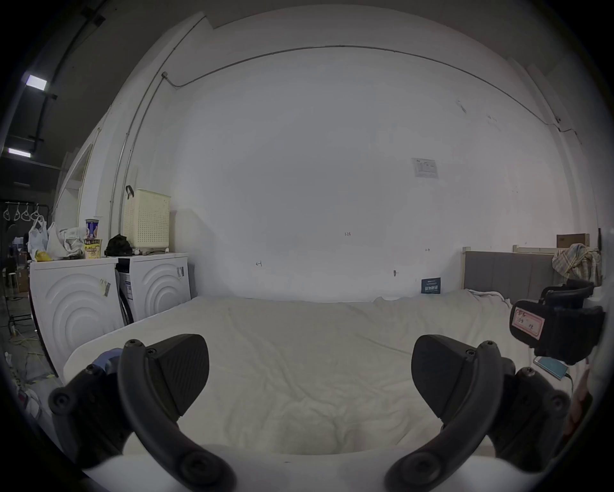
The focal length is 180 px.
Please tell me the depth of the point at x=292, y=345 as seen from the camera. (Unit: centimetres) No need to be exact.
61 centimetres

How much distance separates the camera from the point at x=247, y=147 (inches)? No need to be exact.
52 inches

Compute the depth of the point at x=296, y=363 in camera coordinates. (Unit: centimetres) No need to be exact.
50 centimetres

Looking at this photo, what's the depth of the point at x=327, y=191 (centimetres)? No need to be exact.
124 centimetres

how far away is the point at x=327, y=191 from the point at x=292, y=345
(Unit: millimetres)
1005 millimetres

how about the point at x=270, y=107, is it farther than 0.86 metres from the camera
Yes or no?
yes

